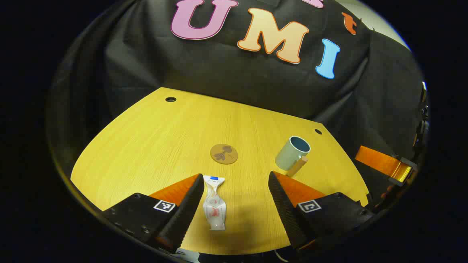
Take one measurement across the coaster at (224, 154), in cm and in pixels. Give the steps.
Actual size ≈ 8.2 cm
Edges: (210, 154), (237, 154)
Size in the image = 237 - 210 = 27 px
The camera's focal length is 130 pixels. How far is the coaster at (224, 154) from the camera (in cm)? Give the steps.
Distance = focal length * actual size / size in the image = 130 * 8.2 / 27 = 39.5 cm
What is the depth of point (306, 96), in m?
0.701
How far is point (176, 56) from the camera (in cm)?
53.4
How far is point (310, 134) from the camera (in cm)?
62.9
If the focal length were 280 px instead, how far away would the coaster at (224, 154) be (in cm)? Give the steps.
Distance = focal length * actual size / size in the image = 280 * 8.2 / 27 = 85.0 cm
